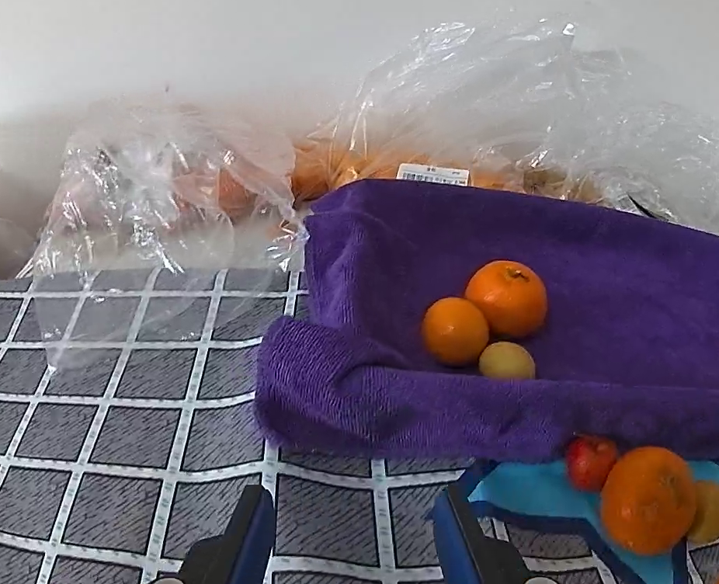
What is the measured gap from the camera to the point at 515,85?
40.0 cm

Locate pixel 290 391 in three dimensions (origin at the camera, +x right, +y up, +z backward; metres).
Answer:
(-0.026, -0.036, -0.171)

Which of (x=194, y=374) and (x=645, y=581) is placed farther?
(x=194, y=374)

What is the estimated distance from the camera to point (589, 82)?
40.5cm

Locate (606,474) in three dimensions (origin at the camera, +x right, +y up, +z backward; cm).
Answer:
(9.8, -6.8, -15.9)

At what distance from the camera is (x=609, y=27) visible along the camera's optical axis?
39.9 cm

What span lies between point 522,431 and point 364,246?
0.127m

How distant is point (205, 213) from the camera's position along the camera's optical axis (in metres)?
0.291

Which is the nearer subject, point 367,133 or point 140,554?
point 140,554

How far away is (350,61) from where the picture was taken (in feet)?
1.396

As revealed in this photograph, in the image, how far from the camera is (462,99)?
400 millimetres

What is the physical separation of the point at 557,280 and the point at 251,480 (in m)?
0.234

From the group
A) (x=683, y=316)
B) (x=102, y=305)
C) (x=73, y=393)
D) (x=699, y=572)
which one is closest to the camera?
(x=699, y=572)

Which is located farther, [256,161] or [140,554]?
[256,161]

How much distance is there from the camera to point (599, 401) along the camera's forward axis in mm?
167

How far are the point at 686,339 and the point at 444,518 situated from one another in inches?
9.80

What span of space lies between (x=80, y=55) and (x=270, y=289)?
0.369m

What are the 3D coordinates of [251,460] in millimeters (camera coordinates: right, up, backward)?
(-41, -63, -170)

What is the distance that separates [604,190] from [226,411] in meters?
0.349

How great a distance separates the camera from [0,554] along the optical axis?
4.91 inches

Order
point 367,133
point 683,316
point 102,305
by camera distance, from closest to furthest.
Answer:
1. point 102,305
2. point 683,316
3. point 367,133

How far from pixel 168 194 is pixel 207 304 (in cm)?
9.3

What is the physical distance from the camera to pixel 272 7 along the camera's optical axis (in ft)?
1.289
